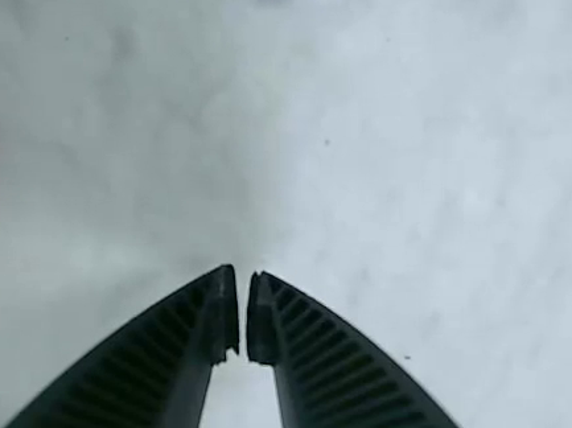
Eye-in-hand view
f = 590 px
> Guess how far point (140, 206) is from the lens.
13cm
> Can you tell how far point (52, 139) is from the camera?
12cm
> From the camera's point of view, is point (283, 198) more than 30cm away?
no
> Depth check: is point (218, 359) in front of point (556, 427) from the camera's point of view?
yes
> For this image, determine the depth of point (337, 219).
13cm
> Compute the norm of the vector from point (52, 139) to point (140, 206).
2cm
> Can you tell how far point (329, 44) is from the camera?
11cm
